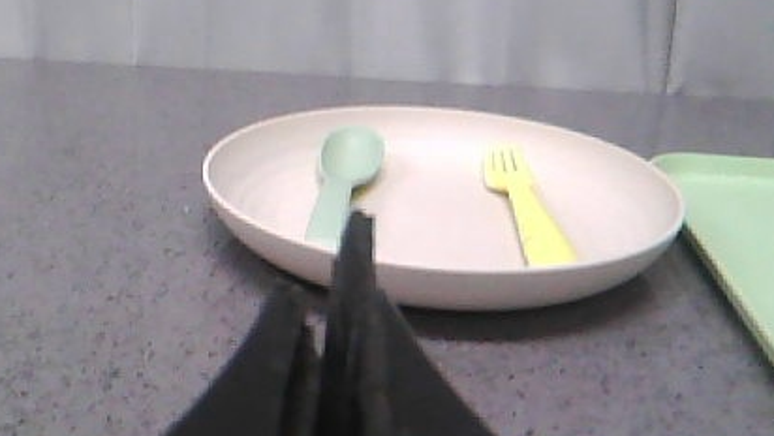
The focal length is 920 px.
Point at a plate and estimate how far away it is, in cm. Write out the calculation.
Position in the image: (446, 247)
Opposite edges: (211, 200), (683, 217)
Span in the image = √((683 - 211)² + (217 - 200)²) = 472 px
Actual span ≈ 20.7 cm
Distance from the camera = focal length × actual span / span in the image = 920 × 20.7 / 472 = 40.3 cm
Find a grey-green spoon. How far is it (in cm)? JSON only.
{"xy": [350, 156], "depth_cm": 49.9}
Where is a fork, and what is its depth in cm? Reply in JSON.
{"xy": [506, 168], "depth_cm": 51.0}
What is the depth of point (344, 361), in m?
0.109
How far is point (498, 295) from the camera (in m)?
0.346
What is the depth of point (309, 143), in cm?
51.8
